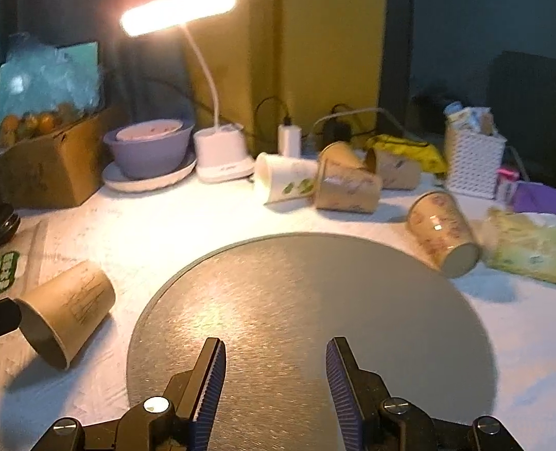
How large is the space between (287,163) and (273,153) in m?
0.154

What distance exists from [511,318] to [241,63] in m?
0.534

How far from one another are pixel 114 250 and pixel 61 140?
0.214 m

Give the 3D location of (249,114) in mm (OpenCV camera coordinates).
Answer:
(-51, -203, 552)

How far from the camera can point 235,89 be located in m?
0.524

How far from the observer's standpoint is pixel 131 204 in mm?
461

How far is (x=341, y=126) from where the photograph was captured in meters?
0.526

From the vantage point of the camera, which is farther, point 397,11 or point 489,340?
point 397,11

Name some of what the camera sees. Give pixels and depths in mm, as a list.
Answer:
- lit desk lamp (223, 152): 556 mm
- white basket (475, 157): 465 mm
- purple bowl (148, 146): 469 mm
- mat (305, 337): 247 mm

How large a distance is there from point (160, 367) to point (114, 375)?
4.1cm

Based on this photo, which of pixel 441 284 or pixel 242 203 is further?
pixel 242 203

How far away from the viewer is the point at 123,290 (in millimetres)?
297

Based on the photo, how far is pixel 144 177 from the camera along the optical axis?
20.19 inches

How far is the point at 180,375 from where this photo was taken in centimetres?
9.0

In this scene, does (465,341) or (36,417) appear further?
(465,341)

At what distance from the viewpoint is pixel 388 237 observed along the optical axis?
38.4 centimetres

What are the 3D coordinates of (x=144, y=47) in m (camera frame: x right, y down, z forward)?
(-0.254, -0.355, 0.507)

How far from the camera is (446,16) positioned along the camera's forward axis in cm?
48.2
